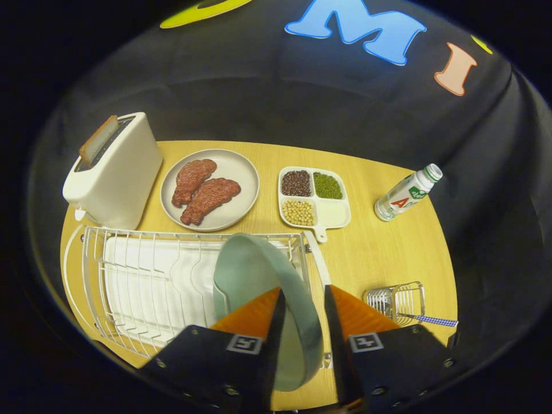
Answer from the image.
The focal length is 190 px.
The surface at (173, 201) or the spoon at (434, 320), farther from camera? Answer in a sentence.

Of the surface at (173, 201) and the spoon at (434, 320), the more distant from the viewpoint is the surface at (173, 201).

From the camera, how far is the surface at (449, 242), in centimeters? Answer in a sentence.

In camera coordinates, the surface at (449, 242) has a depth of 61.8 cm.

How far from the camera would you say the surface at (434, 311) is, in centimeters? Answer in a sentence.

The estimated depth of the surface at (434, 311) from the camera is 27.2 cm.

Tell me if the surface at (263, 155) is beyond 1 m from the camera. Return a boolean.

false

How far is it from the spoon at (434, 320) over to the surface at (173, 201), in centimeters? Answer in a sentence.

As the crow flies, the spoon at (434, 320) to the surface at (173, 201) is 49.0 cm.

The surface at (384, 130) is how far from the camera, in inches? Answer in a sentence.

The camera sees the surface at (384, 130) at a depth of 20.2 in.

